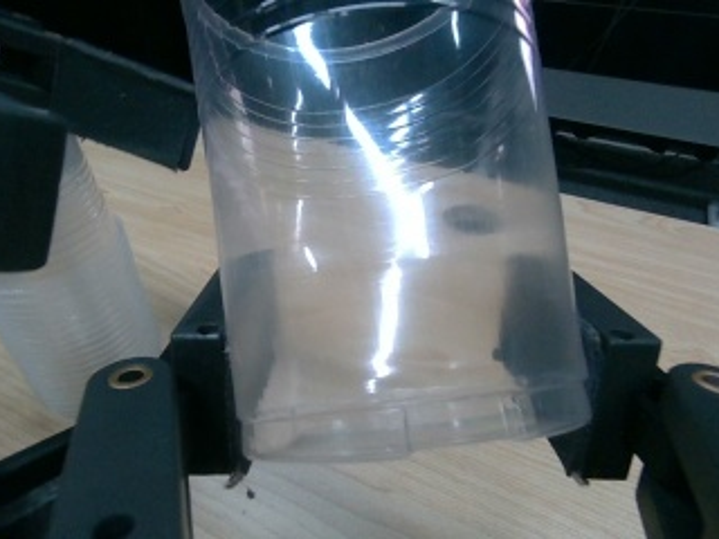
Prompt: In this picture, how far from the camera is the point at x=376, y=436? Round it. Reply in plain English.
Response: The point at x=376, y=436 appears at a camera distance of 7 centimeters.

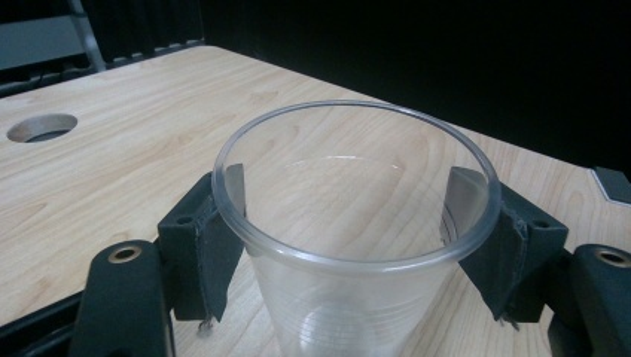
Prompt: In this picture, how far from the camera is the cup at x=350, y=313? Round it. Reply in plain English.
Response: The cup at x=350, y=313 appears at a camera distance of 7 centimeters.

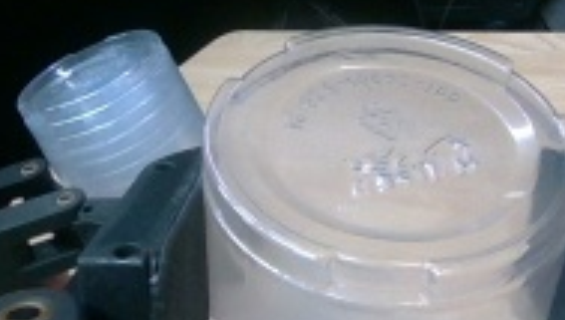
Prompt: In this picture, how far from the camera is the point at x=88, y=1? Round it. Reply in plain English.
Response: The point at x=88, y=1 appears at a camera distance of 128 centimeters.

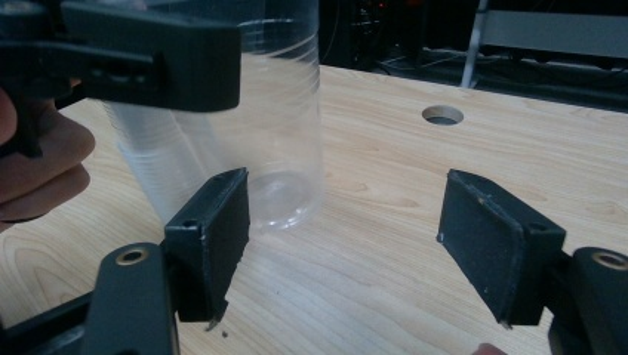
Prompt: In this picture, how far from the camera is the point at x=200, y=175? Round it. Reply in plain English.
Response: The point at x=200, y=175 appears at a camera distance of 26 centimeters.

